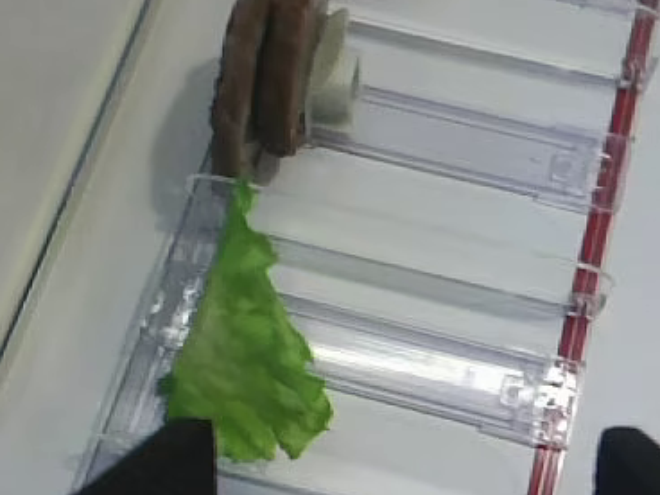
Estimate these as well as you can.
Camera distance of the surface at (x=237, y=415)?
Estimated at 328 millimeters.
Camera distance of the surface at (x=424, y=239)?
Estimated at 372 millimeters.
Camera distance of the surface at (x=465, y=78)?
Estimated at 403 millimeters.
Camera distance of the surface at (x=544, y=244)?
Estimated at 364 millimeters.
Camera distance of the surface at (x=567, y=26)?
Estimated at 410 millimeters.
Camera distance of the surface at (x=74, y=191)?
Estimated at 393 millimeters.
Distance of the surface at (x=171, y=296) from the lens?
Looks like 368 millimeters.
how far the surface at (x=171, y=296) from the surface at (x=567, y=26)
The distance is about 220 millimeters.
